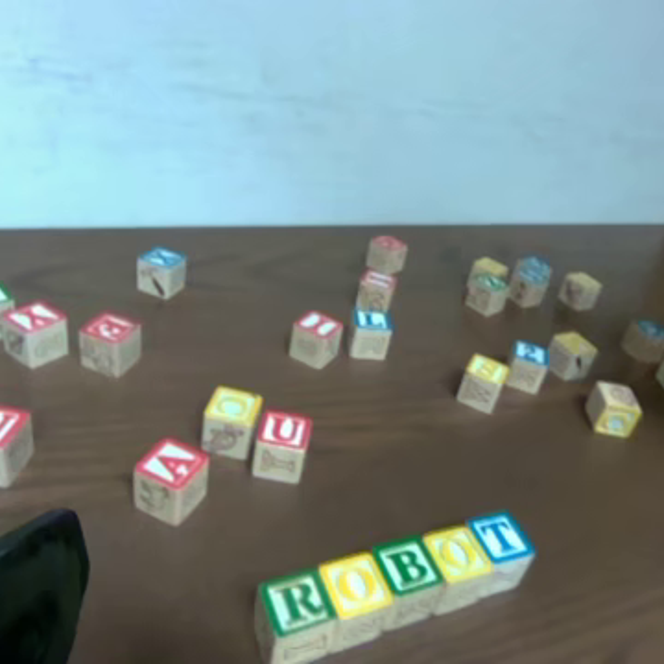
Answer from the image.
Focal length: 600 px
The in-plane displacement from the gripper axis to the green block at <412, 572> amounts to 0.018 m right and 0.168 m down.
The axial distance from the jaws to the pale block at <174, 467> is 0.188 m.
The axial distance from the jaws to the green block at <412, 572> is 0.146 m.
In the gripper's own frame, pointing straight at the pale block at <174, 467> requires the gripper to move down.
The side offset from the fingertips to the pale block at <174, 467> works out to 0.109 m left.
